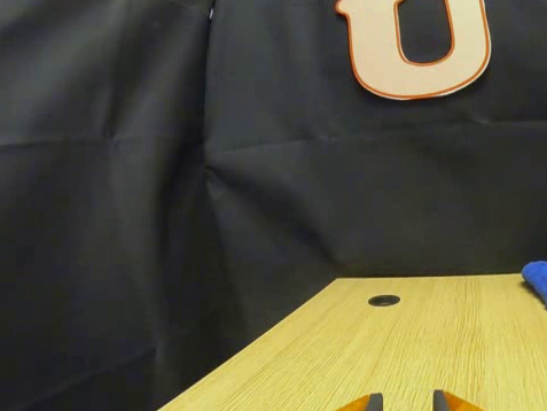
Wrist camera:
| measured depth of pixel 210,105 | 0.783 metres. |
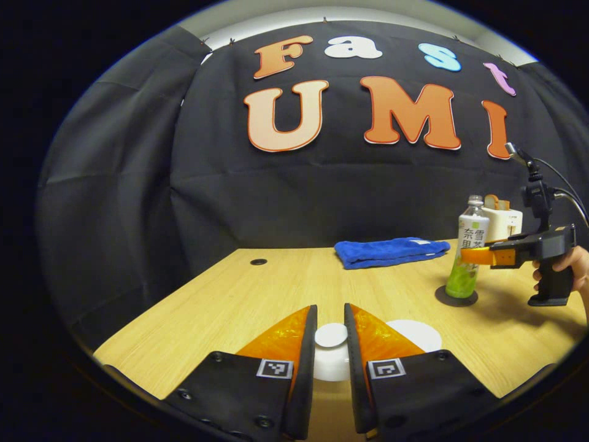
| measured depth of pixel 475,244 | 0.224 metres. |
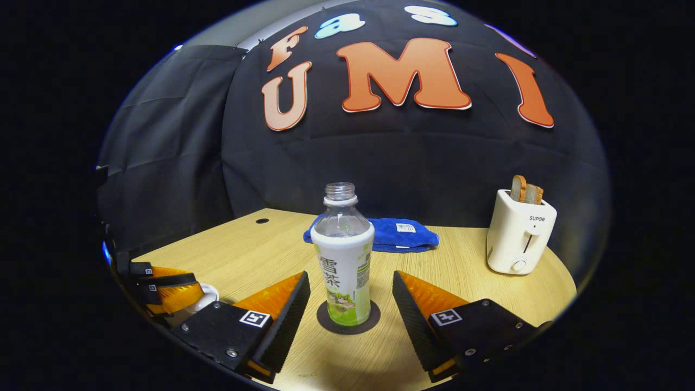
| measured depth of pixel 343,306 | 0.151 metres. |
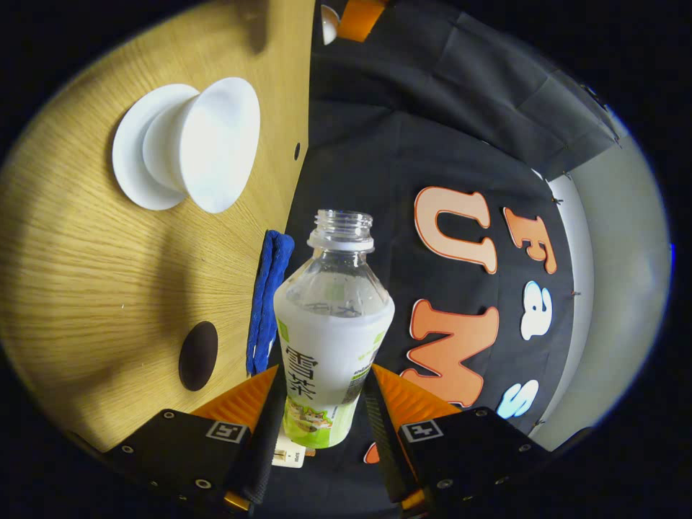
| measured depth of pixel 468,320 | 0.552 metres. |
